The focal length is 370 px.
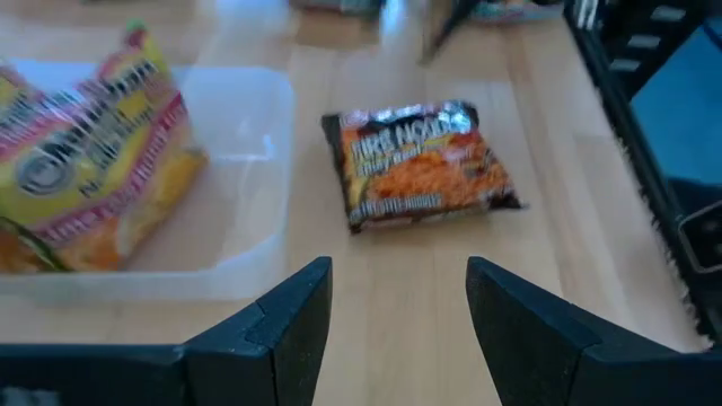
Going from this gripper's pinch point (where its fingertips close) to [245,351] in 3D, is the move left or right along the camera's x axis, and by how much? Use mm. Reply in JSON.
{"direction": "left", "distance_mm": 28}

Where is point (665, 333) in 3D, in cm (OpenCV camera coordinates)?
(21.3, 9.0, 25.6)

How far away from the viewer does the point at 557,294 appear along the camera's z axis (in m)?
0.264

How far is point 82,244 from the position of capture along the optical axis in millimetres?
197

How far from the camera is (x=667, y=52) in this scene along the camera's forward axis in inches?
22.80

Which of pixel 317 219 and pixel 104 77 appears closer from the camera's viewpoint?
pixel 104 77

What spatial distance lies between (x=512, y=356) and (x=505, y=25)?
1.551ft

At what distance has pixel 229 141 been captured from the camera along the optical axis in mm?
314

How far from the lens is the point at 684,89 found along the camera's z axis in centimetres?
179.2

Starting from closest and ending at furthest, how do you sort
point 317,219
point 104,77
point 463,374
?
point 104,77
point 463,374
point 317,219

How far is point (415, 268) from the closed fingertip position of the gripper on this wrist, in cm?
16.1

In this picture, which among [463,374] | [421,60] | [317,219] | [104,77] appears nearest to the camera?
[104,77]

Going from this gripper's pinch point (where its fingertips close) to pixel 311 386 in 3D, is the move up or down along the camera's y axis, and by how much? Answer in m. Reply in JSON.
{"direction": "down", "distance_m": 0.022}

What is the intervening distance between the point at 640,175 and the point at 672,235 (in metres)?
0.068

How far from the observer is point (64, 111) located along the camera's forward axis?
0.181 metres

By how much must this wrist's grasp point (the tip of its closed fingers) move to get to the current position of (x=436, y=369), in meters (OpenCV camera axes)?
(0.035, 0.084, 0.120)

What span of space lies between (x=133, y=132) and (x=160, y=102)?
26 millimetres

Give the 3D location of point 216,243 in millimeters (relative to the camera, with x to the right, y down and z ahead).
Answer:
(-107, 26, 263)

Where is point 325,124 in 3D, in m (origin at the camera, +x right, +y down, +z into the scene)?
(-0.033, -0.069, 0.307)

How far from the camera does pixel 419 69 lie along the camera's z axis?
0.387m

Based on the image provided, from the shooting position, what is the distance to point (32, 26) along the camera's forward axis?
37.4cm

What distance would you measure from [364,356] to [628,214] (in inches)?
10.02

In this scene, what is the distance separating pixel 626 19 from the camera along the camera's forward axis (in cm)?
54.5

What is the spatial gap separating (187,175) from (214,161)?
0.040m

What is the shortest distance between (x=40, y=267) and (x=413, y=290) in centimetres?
22.7

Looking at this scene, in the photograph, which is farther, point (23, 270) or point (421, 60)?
point (421, 60)

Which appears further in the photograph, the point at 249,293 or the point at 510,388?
the point at 249,293
